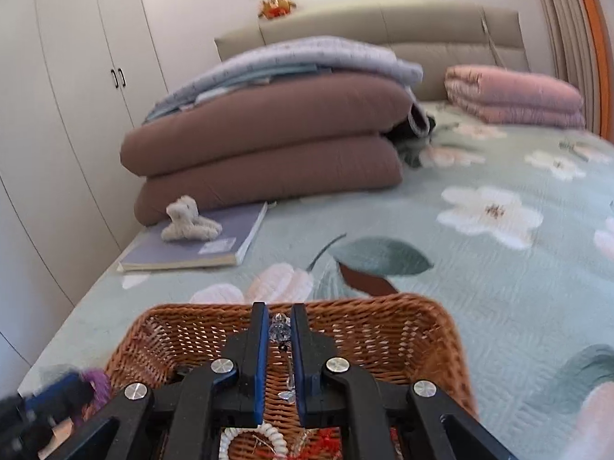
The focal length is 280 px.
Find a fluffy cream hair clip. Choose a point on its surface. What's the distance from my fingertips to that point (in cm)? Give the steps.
Where the fingertips would meet: pixel (281, 316), depth ≈ 12.9 cm
Fluffy cream hair clip: pixel (188, 221), depth ≈ 48.0 cm
Ahead = object depth − fingertip depth = 48.0 − 12.9 = 35.1 cm
Right of the fingertips ≈ -16.0 cm
Down from the fingertips ≈ -6.8 cm
Straight-line distance = √(ahead² + right² + down²) = √(35.1² + (-16.0)² + (-6.8)²) = 39.2 cm
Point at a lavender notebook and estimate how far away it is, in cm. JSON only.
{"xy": [211, 246], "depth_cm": 45.6}
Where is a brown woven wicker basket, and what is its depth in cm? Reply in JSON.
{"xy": [427, 324], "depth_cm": 18.4}
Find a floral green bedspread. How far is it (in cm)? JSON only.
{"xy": [510, 301], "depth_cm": 22.4}
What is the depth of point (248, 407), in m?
0.067
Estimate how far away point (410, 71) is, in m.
0.454
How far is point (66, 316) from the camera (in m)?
0.931
